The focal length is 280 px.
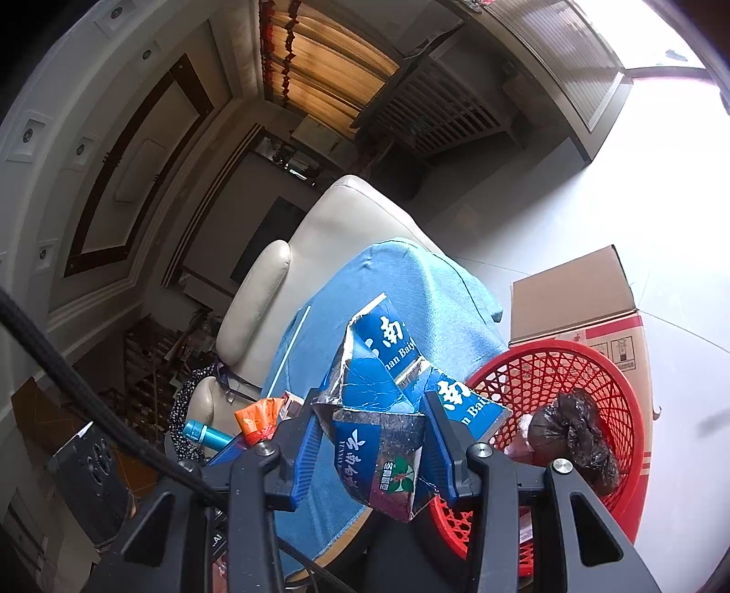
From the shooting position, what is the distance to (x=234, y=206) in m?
4.24

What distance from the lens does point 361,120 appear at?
2178 mm

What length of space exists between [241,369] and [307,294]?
0.43m

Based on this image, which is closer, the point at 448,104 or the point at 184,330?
the point at 448,104

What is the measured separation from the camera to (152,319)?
415.2cm

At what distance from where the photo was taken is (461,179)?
1.87 m

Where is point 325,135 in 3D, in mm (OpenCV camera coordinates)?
(-732, -3135, 3942)

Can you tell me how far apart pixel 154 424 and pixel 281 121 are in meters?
5.10

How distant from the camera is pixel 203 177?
12.517 ft

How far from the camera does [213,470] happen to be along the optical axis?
0.219 ft

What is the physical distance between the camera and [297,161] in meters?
4.28

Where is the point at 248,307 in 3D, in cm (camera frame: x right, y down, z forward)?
(-45.4, -5.5, 99.7)

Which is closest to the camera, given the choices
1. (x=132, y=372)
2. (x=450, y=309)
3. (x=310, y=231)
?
(x=450, y=309)

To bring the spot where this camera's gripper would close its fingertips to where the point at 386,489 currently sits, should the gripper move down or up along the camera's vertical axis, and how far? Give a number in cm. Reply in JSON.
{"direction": "down", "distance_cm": 3.2}

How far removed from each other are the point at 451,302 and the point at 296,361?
53.2 cm

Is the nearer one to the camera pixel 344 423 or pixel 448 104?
pixel 344 423

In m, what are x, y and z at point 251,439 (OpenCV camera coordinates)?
(-0.087, 0.087, 0.183)

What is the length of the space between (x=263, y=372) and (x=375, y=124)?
2.43 meters

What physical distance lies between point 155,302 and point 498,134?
5.71m

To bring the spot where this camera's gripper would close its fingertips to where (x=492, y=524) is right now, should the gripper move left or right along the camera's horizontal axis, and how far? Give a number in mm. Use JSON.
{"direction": "right", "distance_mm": 27}

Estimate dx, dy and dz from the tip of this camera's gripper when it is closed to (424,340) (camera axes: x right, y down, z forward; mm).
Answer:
(69, -13, 228)

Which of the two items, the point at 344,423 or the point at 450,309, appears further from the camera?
the point at 450,309

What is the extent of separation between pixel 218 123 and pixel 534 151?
174.08 inches

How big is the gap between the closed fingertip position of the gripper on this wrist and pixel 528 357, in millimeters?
231

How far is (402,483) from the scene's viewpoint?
0.330ft

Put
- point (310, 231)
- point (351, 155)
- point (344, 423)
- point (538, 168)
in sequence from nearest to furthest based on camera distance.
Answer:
point (344, 423) → point (310, 231) → point (538, 168) → point (351, 155)

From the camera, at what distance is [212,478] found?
64 mm
